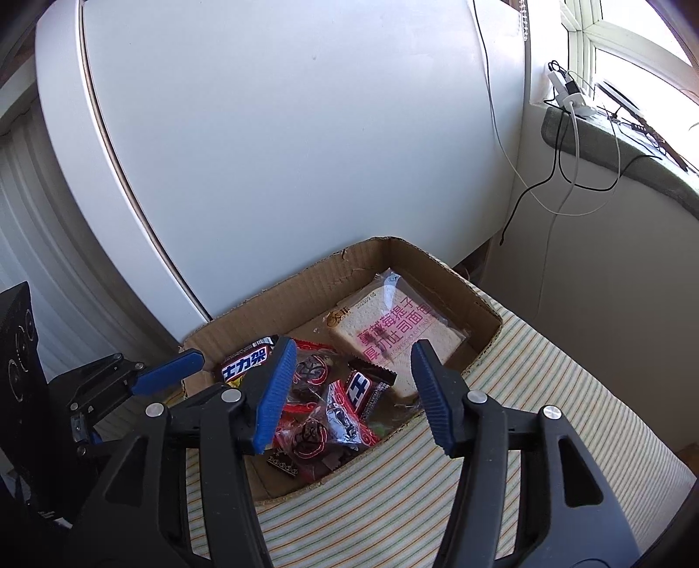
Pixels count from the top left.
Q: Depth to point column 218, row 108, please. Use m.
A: Somewhere near 0.151 m.
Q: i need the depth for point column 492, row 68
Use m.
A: That's 0.275 m.
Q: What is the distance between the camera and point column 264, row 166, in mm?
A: Looks like 201 mm.
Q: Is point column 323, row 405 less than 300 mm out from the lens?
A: Yep
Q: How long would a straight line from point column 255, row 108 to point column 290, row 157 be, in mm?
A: Roughly 55 mm in a straight line.
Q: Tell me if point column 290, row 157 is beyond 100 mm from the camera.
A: Yep
